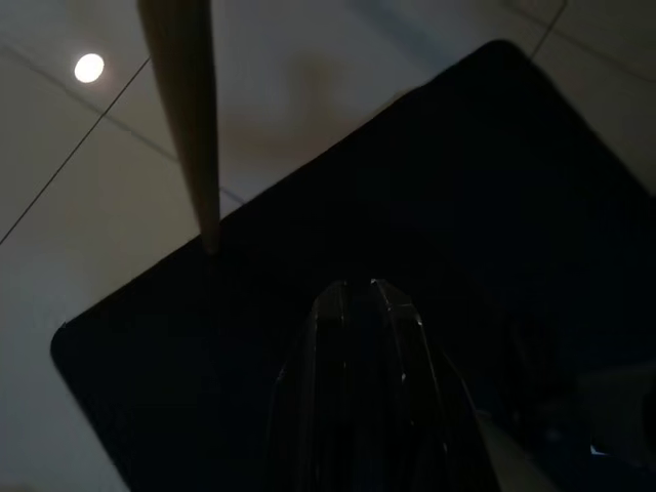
The point at (418,30) is how far from the point at (432,81)? In centimetres, please. Round it.
12 cm
So how far away from us is the point at (510,28) in this picture? In centimetres, please. Round it.
84 cm
What's the distance from my viewpoint to the point at (326,336)? In centimetres, please. Round it.
8 cm
Estimate the real-world distance between the point at (443,404) and the point at (374,289). In centimetres, please. Round it.
3 cm
Does the point at (443,404) appear closer to the camera than the point at (374,289) in this picture?
yes
How much is the distance from the point at (510,28) to the point at (592,62)? In centimetres, please. Round it.
18 cm
the point at (432,81) further than 50 cm from cam
yes
